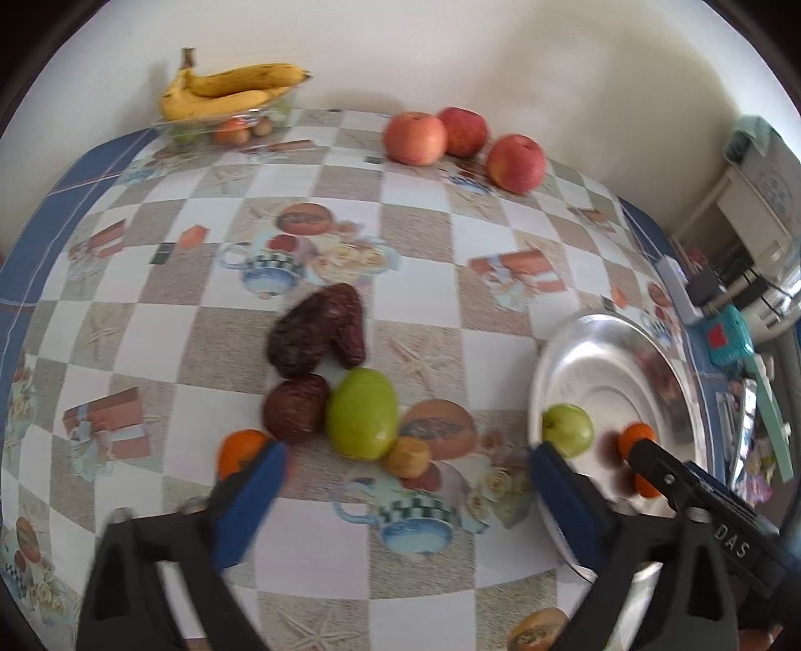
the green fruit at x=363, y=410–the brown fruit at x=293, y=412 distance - 4cm.
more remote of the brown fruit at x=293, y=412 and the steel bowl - The steel bowl.
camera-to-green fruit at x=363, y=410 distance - 15cm.
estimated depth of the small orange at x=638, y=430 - 19cm.
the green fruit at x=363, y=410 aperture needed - 4cm.
